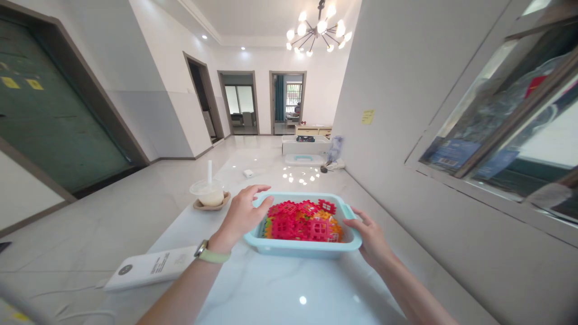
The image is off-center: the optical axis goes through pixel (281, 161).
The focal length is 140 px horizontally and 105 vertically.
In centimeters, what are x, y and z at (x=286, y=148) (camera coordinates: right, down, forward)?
(3.8, -12.9, 104.7)

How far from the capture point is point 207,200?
47.1 centimetres

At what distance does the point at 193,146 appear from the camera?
2456 mm

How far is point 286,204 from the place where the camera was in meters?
0.395

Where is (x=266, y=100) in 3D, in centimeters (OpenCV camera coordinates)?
(-38.7, -212.9, 364.9)

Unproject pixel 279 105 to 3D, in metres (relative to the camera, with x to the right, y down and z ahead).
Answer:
(-0.079, -3.672, 6.852)

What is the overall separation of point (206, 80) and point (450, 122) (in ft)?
12.959

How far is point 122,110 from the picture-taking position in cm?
186.2

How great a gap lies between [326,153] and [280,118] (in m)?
7.168

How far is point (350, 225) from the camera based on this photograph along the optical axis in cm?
29.4

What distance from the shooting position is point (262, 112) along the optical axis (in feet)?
13.583

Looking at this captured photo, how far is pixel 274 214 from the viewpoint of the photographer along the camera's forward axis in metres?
0.390

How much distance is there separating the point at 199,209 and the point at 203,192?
7.8 cm

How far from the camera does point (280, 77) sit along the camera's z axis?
5.744 m

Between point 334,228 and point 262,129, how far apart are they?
14.992 feet

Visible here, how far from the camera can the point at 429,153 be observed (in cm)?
38.0

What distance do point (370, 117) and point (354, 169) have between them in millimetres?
328

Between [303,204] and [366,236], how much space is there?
15.6cm
